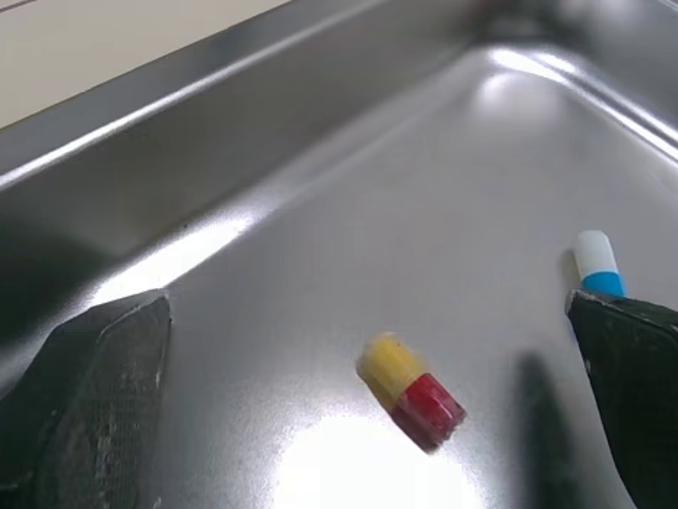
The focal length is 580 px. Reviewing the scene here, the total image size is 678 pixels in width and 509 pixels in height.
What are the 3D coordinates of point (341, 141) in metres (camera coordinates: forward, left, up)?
(0.131, 0.000, 0.026)

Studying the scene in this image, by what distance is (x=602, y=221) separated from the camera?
5.09 inches

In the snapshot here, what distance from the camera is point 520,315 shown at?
0.112 metres

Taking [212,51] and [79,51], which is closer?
[212,51]

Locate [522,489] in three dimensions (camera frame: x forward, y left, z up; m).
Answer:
(0.093, -0.030, -0.038)

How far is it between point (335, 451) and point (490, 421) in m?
0.027

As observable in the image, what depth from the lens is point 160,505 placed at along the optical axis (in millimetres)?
84

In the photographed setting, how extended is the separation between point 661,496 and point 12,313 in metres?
0.101

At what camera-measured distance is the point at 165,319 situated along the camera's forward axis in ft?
0.322

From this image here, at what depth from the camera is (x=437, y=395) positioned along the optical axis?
9.6 centimetres

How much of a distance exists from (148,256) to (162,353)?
0.020m

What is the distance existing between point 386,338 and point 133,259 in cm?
4.9

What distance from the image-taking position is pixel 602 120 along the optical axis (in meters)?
0.149

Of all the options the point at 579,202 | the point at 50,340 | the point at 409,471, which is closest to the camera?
the point at 50,340

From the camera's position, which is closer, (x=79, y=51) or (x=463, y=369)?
(x=463, y=369)

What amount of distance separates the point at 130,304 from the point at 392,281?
5.0 centimetres

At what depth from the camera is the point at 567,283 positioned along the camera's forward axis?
0.118m

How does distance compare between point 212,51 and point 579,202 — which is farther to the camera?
point 579,202

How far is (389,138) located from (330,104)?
0.017 metres

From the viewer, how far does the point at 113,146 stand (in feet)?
0.318

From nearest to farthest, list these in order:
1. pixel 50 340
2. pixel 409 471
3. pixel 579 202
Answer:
pixel 50 340, pixel 409 471, pixel 579 202

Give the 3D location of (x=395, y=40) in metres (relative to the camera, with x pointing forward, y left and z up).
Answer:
(0.135, -0.013, 0.050)

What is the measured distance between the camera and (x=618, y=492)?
95mm
